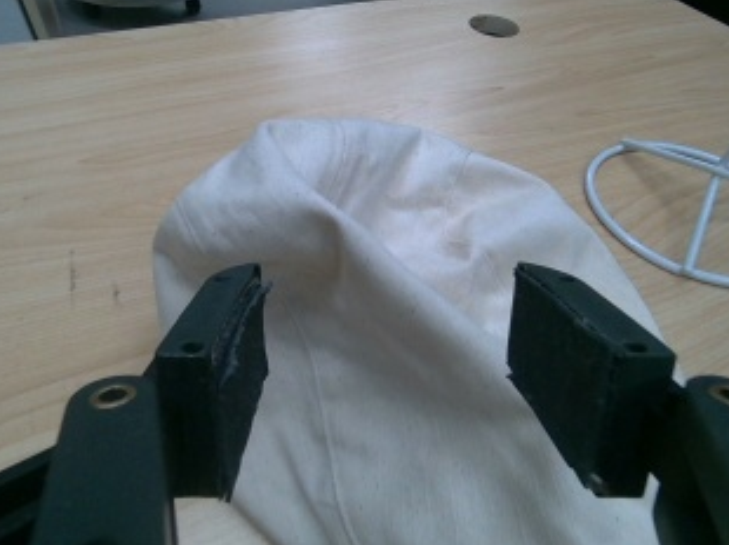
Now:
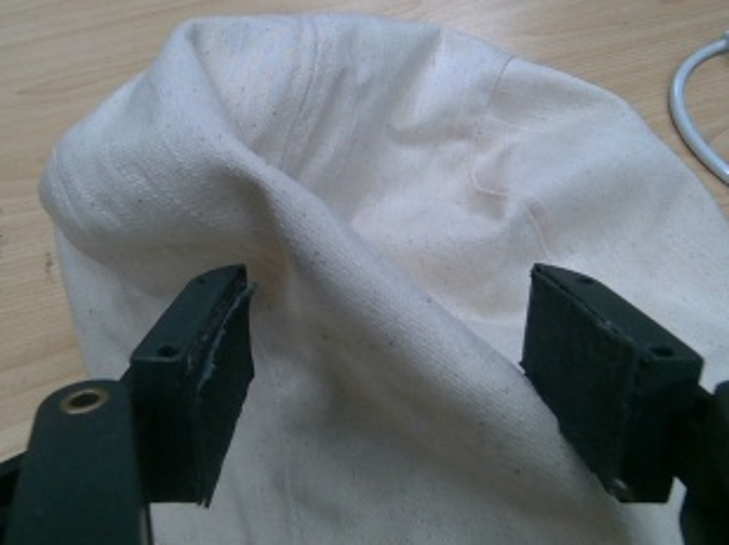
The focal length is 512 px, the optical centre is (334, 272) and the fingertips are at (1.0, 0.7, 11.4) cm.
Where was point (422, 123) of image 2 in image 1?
[409, 194]
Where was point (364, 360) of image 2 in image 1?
[392, 332]
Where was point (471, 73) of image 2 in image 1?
[443, 162]
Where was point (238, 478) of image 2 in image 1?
[285, 437]
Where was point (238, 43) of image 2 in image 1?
[295, 136]
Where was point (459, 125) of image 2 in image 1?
[435, 197]
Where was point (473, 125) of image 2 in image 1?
[445, 197]
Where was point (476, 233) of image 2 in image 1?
[450, 269]
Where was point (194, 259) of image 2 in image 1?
[272, 272]
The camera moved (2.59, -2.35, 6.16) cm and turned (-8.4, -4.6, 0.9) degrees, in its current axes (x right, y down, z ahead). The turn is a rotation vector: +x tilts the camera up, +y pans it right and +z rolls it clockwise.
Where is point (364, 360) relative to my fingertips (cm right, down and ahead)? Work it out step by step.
In image 1: (392, 332)
Lens distortion: small
Corrected for the turn = (392, 332) rotated by (8.4, 4.6, -0.9) degrees = (434, 256)
Shift in y = 256 - 360 = -104 px
Pixels from centre = 256 - 272 = -16 px
Depth = (focal length * move down - pixels from centre * move ahead) / shift = (512 * (-2.35) - (-16) * 6.16) / (-104) = (-1203.2 - (-98.56)) / (-104) = -1104.64 / (-104) = 10.6 cm
Right of the camera = (x - centre x) * depth / focal length = (364 - 334) * 10.6 / 512 = 0.6 cm
Down from the camera = (y - centre y) * depth / focal length = (360 - 272) * 10.6 / 512 = 1.8 cm
From the fingertips = (right, down, depth) - fingertips = (0.6, 1.8, 10.6) - (1.0, 0.7, 11.4) = (-0.4, 1.1, -0.8) cm
If I closed now, would that point be between the fingertips? yes
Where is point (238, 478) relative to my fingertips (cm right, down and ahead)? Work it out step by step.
In image 1: (285, 437)
Lens distortion: small
Corrected for the turn = (285, 437) rotated by (8.4, 4.6, -0.9) degrees = (329, 357)
Shift in y = 357 - 478 = -121 px
Pixels from centre = 357 - 272 = 85 px
Depth = (focal length * move down - pixels from centre * move ahead) / shift = (512 * (-2.35) - 85 * 6.16) / (-121) = (-1203.2 - 523.6) / (-121) = -1726.8 / (-121) = 14.3 cm
Right of the camera = (x - centre x) * depth / focal length = (238 - 334) * 14.3 / 512 = -2.7 cm
Down from the camera = (y - centre y) * depth / focal length = (478 - 272) * 14.3 / 512 = 5.8 cm
From the fingertips = (right, down, depth) - fingertips = (-2.7, 5.8, 14.3) - (1.0, 0.7, 11.4) = (-3.7, 5.1, 2.9) cm
If I closed now, would that point be between the fingertips? no
